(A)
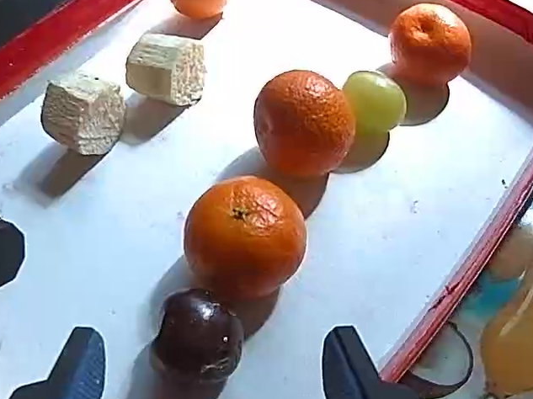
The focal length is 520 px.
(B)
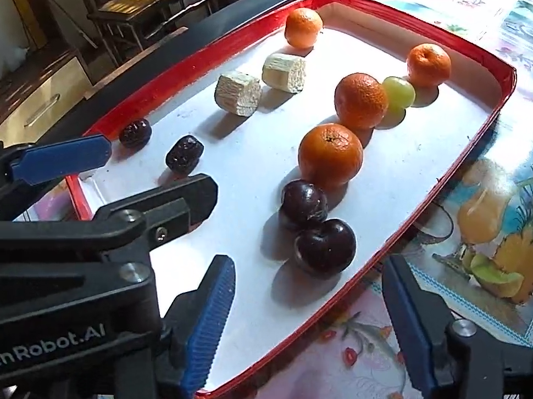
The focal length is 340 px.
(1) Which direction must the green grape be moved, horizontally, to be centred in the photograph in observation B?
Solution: left
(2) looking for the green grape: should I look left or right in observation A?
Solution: right
